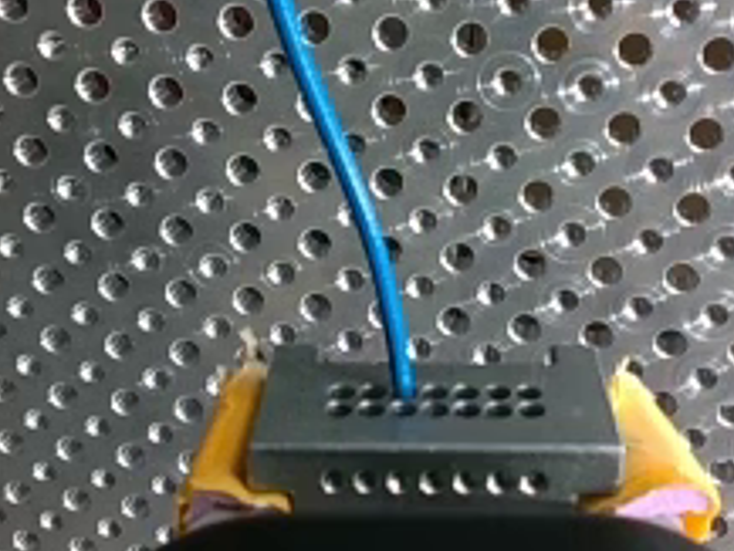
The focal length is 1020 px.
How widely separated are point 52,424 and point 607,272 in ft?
0.594

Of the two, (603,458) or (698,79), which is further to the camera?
(698,79)

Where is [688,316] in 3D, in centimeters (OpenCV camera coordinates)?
(8.7, 1.1, 27.3)

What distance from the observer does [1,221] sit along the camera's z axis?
0.301 meters

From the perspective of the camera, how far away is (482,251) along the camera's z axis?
0.276 m

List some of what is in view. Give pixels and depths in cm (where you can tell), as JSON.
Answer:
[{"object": "blue cable", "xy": [323, 116]}, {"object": "connector", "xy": [438, 414], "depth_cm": 11.7}]

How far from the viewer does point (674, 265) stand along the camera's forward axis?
27.0 cm

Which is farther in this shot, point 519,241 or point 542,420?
point 519,241

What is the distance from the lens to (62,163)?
0.948 ft

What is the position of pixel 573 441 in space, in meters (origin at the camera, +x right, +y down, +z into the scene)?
(0.023, 0.018, 0.111)

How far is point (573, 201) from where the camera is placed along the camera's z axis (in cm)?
26.5

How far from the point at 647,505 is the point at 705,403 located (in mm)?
182

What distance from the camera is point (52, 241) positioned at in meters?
0.301

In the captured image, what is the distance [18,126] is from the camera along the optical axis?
0.286 m

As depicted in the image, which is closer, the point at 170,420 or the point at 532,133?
the point at 532,133

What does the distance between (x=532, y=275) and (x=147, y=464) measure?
14.1cm

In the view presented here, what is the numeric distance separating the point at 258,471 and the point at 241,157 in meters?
0.178

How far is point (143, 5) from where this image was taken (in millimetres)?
265
